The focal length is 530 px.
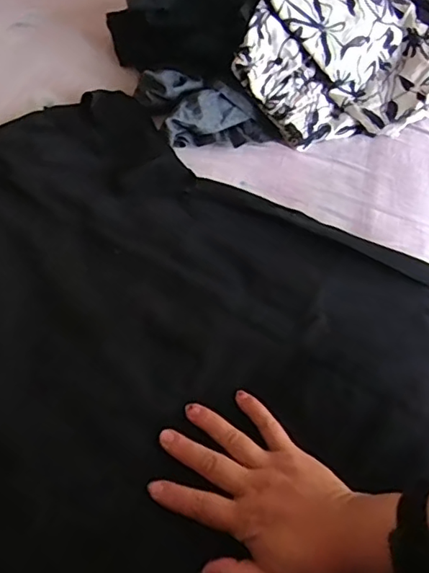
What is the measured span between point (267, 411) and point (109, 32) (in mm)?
581

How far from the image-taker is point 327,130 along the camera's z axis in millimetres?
660

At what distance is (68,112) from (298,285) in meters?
0.370

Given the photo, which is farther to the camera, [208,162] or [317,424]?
[208,162]

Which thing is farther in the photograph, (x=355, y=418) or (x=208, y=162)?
(x=208, y=162)

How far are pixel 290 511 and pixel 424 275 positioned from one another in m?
0.267

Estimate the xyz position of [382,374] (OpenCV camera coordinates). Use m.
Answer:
(0.159, 0.079, 0.539)

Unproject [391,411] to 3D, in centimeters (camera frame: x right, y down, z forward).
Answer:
(16.1, 10.9, 52.5)

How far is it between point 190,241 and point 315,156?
0.200m

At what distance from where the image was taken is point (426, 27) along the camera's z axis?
28.83 inches

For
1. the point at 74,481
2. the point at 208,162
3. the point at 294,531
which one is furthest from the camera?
the point at 208,162

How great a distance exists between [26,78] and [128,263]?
0.380m

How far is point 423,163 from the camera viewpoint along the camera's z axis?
65.3 cm

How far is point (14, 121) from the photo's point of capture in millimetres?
669

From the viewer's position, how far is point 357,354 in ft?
1.789

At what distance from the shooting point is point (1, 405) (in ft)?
1.736

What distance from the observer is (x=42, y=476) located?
0.510 m

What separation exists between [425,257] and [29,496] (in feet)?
1.487

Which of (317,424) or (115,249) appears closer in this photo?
(317,424)

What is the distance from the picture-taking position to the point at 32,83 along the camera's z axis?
2.431ft

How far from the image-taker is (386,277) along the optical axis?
1.868ft

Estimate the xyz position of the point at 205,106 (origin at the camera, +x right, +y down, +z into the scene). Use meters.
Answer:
(-0.011, -0.226, 0.642)

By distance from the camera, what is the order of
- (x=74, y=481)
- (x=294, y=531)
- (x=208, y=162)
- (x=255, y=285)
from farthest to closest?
(x=208, y=162) → (x=255, y=285) → (x=74, y=481) → (x=294, y=531)
